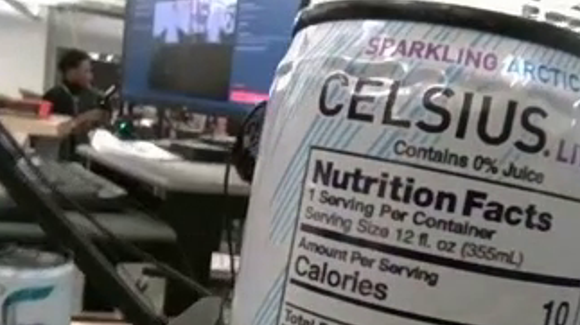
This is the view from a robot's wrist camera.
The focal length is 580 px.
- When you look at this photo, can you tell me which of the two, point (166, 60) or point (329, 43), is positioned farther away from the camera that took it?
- Point (166, 60).
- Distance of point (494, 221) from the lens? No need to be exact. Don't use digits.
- Seventy-two millimetres.
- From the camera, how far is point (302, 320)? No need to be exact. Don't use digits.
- Seventy-seven millimetres.
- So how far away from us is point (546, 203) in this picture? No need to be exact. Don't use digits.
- Seventy-two millimetres.
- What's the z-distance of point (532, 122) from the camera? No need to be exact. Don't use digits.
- Seventy-three millimetres.
